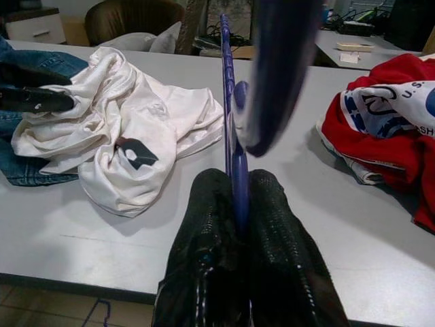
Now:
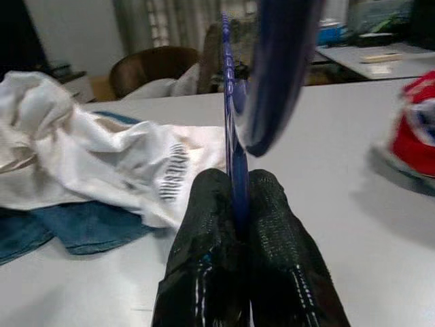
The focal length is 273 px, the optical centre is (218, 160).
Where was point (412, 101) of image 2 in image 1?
[347, 88]
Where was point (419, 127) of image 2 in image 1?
[347, 112]
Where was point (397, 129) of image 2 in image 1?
[329, 111]
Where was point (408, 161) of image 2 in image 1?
[333, 141]
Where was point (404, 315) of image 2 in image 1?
hidden
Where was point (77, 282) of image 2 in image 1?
[16, 209]
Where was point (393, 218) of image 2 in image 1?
[309, 187]
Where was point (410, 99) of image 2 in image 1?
[348, 86]
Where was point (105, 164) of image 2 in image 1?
hidden
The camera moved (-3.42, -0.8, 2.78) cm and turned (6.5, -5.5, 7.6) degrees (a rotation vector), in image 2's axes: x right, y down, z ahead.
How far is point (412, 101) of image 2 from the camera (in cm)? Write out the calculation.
Same point in image 1: (347, 88)
Lens distortion: small
Without the rotation = (347, 88) rotated by (-6.5, 5.5, -7.6) degrees = (367, 99)
Parallax in x = 367 - 412 = -45 px
Pixels from centre = 367 - 218 = 149 px
Depth = (focal length · move right - pixels from centre · move ahead) / parallax = (273 · (-3.42) - 149 · 2.78) / (-45) = (-933.66 - 414.22) / (-45) = -1347.88 / (-45) = 30.0 cm
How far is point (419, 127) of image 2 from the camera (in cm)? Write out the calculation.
Same point in image 1: (347, 112)
Lens distortion: small
Without the rotation = (347, 112) rotated by (-6.5, 5.5, -7.6) degrees = (372, 123)
Parallax in x = 372 - 419 = -47 px
Pixels from centre = 372 - 218 = 154 px
Depth = (focal length · move right - pixels from centre · move ahead) / parallax = (273 · (-3.42) - 154 · 2.78) / (-47) = (-933.66 - 428.12) / (-47) = -1361.78 / (-47) = 29.0 cm
